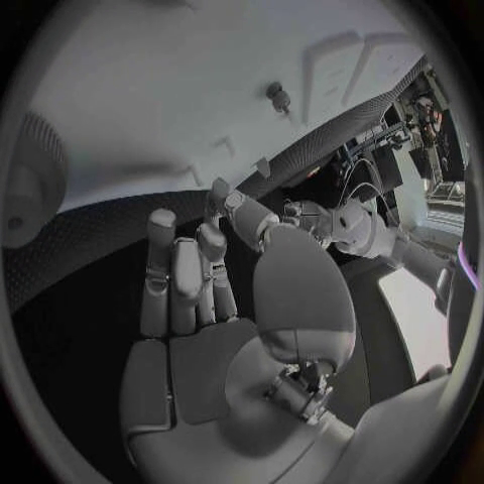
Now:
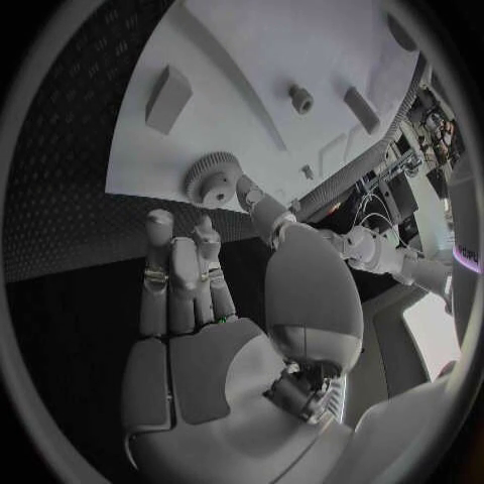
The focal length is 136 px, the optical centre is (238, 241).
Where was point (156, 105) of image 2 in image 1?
moved
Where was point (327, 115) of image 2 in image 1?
out of view
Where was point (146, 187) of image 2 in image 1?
moved
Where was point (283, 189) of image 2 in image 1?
[231, 138]
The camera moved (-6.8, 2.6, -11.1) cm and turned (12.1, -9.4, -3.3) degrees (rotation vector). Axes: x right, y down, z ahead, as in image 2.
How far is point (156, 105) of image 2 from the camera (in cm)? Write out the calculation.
Same point in image 1: it moved, so can't triangulate
Depth ≈ 3.7 cm
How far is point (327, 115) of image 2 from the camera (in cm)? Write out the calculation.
Same point in image 1: out of view, so can't triangulate
Depth ≈ 9.5 cm
